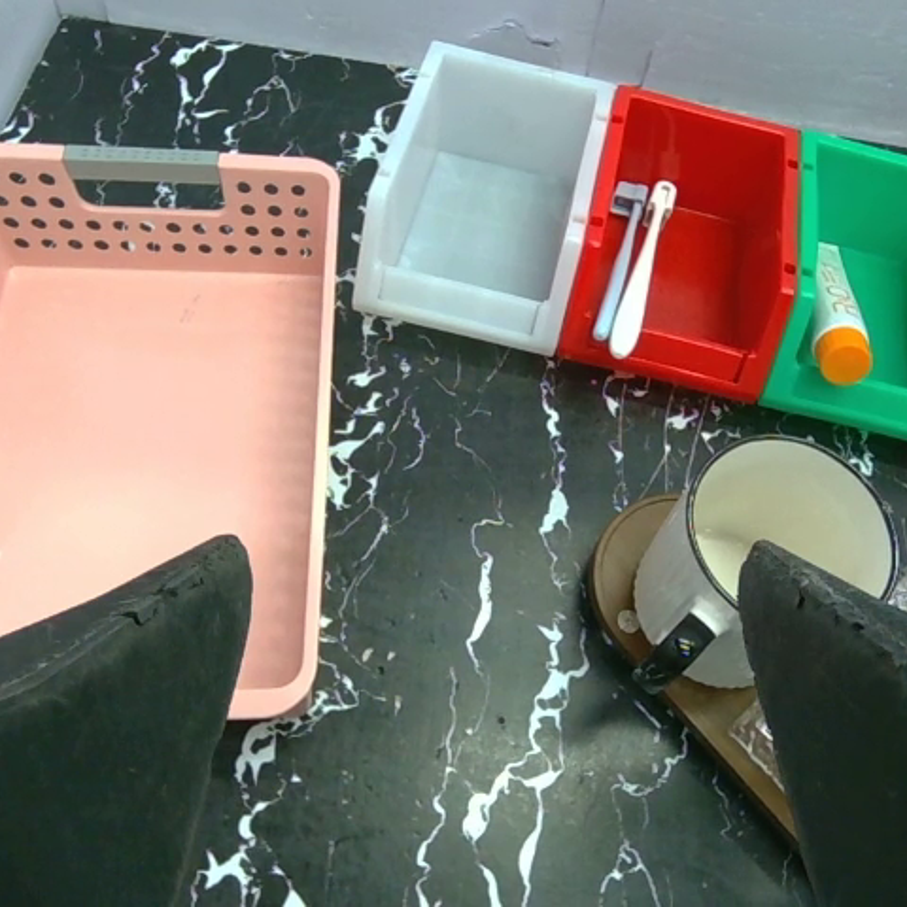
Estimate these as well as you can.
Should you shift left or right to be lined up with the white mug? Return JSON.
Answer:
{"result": "right"}
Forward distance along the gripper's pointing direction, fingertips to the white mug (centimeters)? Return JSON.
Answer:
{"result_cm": 12.6}
